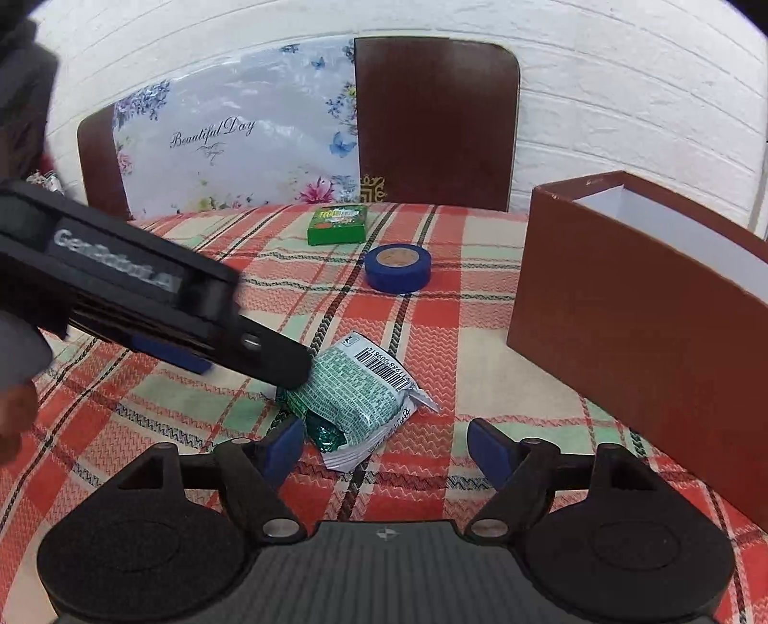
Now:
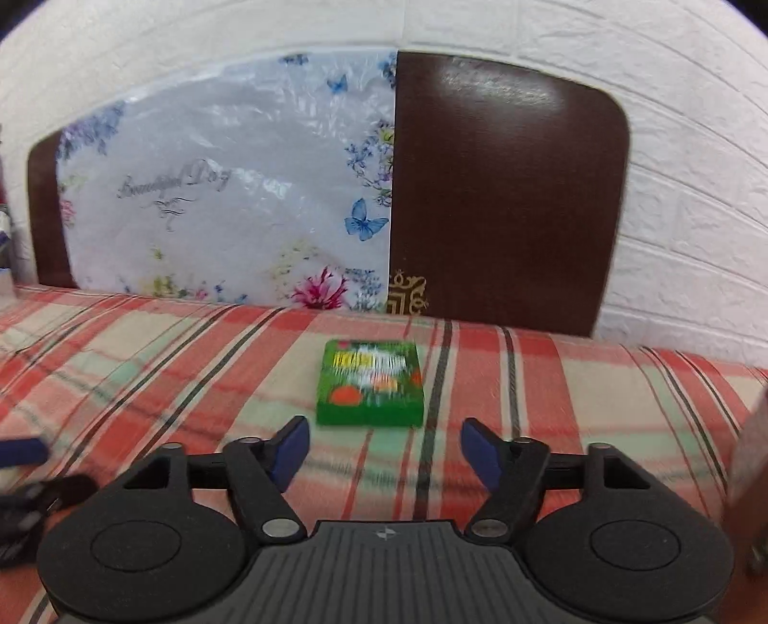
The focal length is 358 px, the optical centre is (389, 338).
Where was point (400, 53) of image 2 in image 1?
[355, 39]
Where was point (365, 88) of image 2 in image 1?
[335, 64]
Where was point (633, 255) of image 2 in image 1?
[538, 154]
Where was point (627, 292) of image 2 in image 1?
[536, 181]
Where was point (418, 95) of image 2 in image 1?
[369, 65]
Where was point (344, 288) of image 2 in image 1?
[332, 189]
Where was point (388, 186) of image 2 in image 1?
[354, 122]
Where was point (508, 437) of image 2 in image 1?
[414, 246]
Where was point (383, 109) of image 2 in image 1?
[348, 76]
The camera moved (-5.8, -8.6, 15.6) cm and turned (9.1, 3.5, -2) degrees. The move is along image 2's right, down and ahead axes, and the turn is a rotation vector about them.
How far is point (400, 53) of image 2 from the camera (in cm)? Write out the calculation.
In image 1: (355, 39)
Lens distortion: too large to triangulate
Depth ≈ 21.6 cm
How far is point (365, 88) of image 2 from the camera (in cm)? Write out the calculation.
In image 1: (335, 64)
Lens distortion: too large to triangulate
Depth ≈ 23.2 cm
